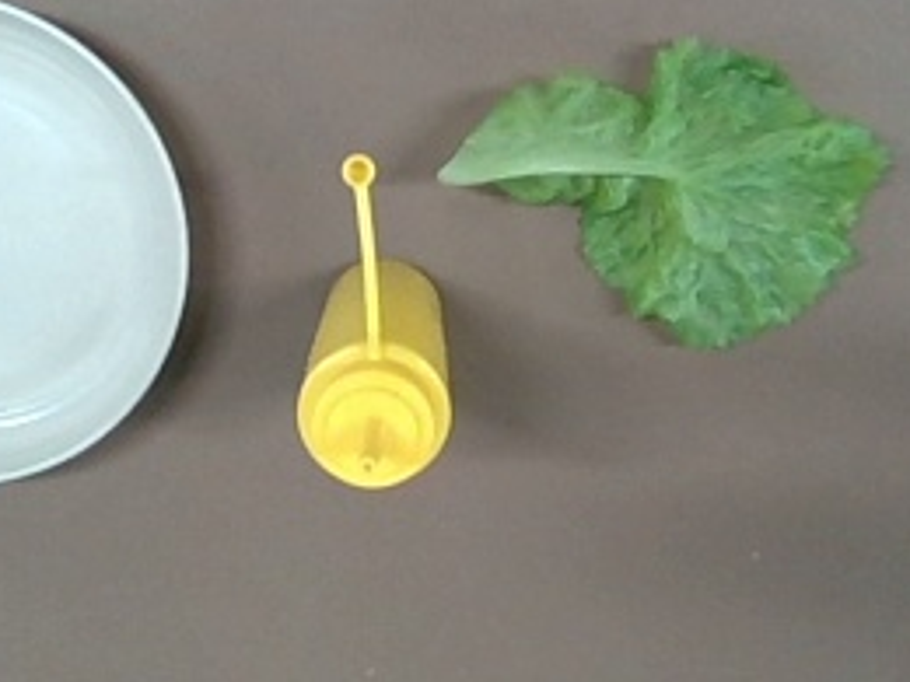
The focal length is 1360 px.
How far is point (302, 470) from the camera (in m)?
0.575
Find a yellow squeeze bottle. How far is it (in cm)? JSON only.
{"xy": [372, 389], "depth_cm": 41.1}
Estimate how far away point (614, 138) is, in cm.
52.3
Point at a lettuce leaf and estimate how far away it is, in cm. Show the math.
Pixel: (715, 187)
Opposite edges: (550, 81), (835, 279)
Apparent size = sqrt((835 - 550)^2 + (279 - 81)^2) = 347 px
True size: about 14.1 cm
Distance from the camera = focal length * true size / apparent size = 1360 * 14.1 / 347 = 55.3 cm
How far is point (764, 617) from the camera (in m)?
0.584
